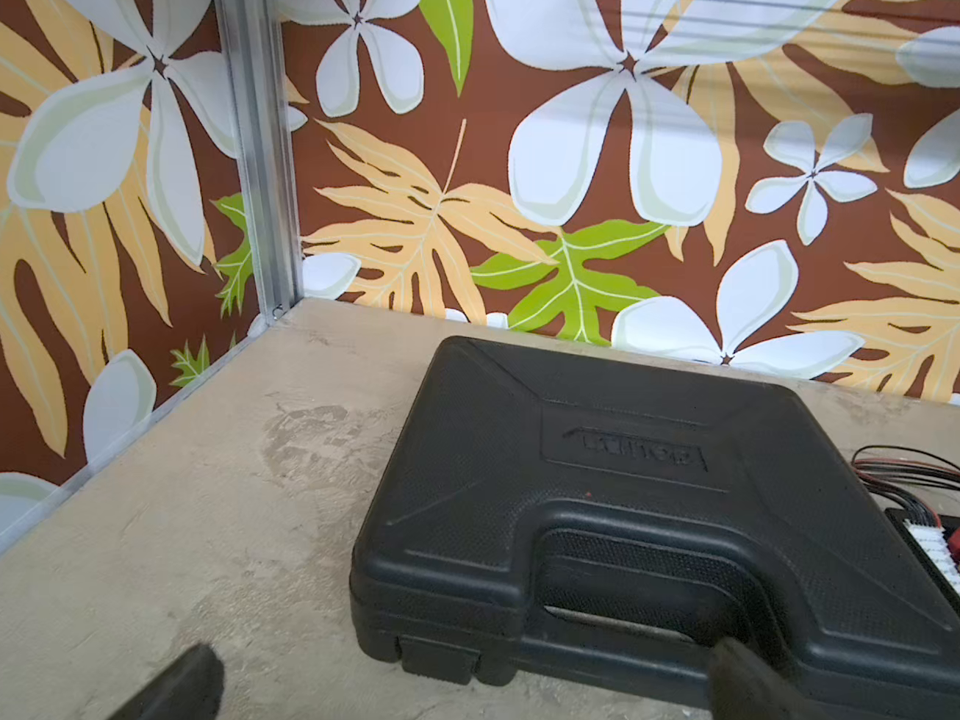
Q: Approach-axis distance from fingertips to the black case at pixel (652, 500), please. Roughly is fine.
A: 11 centimeters
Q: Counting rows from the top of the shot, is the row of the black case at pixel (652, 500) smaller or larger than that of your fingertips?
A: smaller
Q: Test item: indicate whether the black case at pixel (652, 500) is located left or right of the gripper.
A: right
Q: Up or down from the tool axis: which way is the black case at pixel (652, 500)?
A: down
